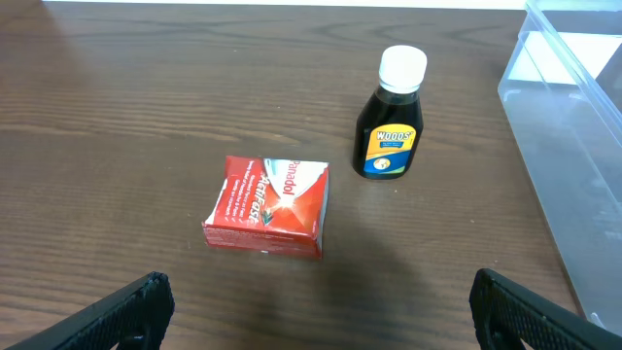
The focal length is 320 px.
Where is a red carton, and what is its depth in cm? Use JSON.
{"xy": [266, 218], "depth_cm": 21.9}
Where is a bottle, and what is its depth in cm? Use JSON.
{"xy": [390, 122], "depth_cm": 23.5}
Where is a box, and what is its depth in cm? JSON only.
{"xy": [560, 87], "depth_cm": 24.8}
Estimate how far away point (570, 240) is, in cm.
22.5
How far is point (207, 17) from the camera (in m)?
0.517
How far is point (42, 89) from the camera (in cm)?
38.3
